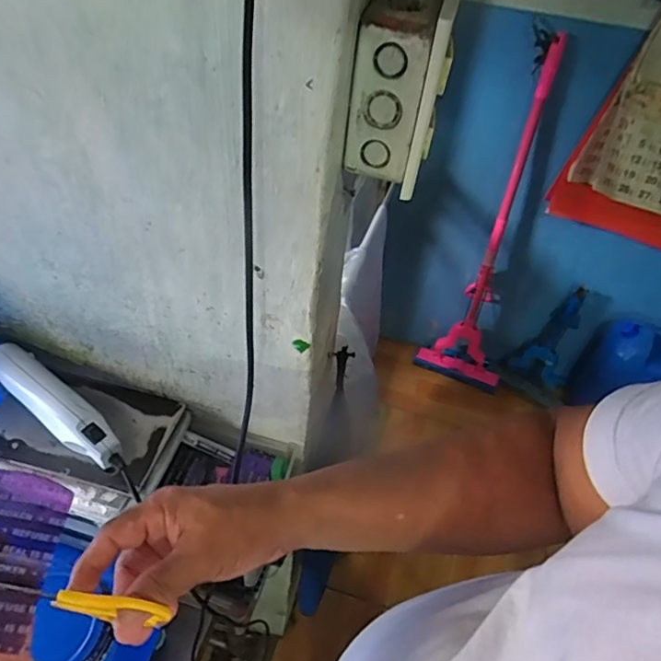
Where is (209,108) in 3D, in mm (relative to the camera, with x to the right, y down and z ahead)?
(-79, -144, 368)

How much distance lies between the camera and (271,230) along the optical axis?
42.6 cm

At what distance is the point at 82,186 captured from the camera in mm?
443

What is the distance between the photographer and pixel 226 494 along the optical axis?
0.342 metres

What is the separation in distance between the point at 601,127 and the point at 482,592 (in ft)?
4.194

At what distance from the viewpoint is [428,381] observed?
1.929m

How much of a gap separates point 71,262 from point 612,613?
492 mm

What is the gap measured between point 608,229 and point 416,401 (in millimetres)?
768

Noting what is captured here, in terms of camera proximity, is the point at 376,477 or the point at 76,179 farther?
the point at 76,179

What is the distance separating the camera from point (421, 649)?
12.75 inches

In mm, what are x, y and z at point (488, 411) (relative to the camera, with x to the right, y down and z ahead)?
(541, 283, 1871)

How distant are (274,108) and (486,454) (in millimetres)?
272

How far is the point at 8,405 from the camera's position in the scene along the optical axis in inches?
23.90

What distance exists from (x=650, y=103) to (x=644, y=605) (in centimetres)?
137.1

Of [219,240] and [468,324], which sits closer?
[219,240]

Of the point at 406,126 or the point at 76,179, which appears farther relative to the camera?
the point at 76,179

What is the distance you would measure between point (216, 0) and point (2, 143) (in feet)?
0.737

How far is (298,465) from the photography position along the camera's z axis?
0.657 meters

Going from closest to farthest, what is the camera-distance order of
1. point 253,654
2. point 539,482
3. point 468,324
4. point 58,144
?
point 539,482 < point 58,144 < point 253,654 < point 468,324

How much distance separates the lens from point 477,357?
1.926 meters

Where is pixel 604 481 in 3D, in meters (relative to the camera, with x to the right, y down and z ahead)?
(0.161, 0.089, 0.318)

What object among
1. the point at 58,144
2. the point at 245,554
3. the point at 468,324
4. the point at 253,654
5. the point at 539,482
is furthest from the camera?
the point at 468,324

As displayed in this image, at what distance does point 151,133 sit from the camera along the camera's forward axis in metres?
0.394
